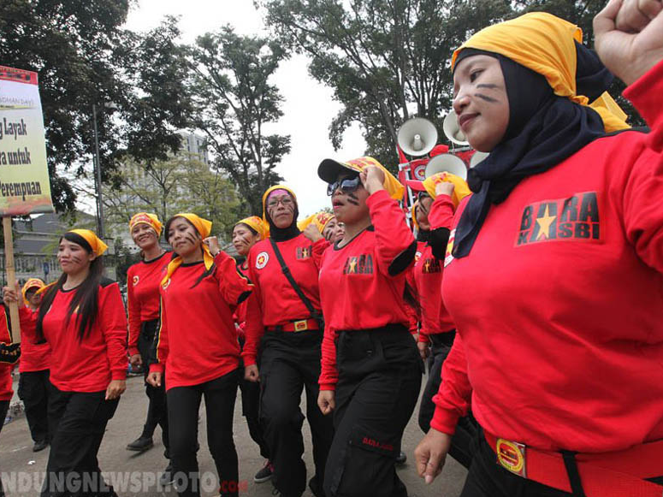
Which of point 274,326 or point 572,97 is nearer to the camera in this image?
point 572,97

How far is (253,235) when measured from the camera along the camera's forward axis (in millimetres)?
5078

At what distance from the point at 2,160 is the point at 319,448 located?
369 centimetres

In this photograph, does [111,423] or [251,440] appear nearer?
[251,440]

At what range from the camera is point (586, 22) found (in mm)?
14629

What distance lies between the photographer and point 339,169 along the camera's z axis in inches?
123

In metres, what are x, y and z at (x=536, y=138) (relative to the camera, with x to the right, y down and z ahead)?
(0.61, -0.33, 1.40)

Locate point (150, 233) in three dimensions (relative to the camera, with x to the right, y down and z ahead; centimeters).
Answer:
(-207, -18, 512)

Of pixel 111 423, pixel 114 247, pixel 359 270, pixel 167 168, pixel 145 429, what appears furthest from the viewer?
pixel 167 168

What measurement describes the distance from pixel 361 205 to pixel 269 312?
1275mm

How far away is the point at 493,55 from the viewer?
151 centimetres

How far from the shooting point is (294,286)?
373 centimetres

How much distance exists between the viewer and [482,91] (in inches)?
59.1

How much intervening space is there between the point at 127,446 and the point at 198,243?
275cm

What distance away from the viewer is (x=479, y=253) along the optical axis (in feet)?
4.80

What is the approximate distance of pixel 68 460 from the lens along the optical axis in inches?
118

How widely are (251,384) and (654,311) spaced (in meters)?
3.42

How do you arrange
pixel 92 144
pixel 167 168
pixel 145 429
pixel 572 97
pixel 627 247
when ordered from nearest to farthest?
pixel 627 247 → pixel 572 97 → pixel 145 429 → pixel 92 144 → pixel 167 168

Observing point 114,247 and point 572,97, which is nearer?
point 572,97

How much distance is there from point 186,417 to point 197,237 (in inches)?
56.0

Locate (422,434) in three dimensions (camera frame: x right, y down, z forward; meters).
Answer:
(0.94, 1.95, 4.83)

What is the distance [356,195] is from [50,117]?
45.3 ft

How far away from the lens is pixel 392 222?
102 inches
